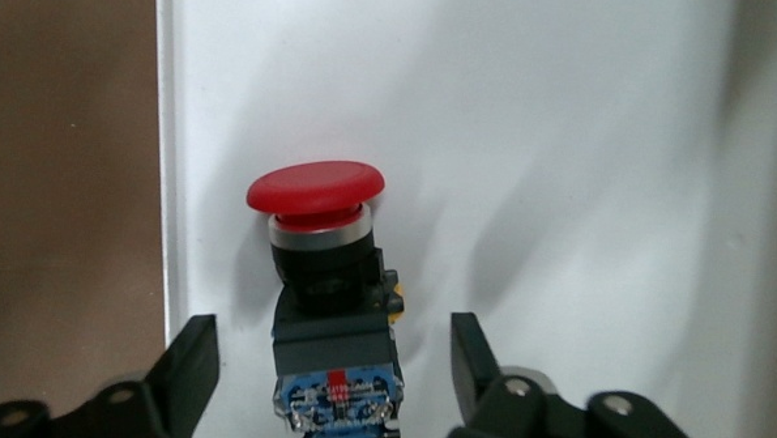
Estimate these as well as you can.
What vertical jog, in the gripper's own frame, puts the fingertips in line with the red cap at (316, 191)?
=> up by 37 millimetres
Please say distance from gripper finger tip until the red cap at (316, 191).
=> 60 millimetres
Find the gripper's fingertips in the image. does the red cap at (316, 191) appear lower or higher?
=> higher
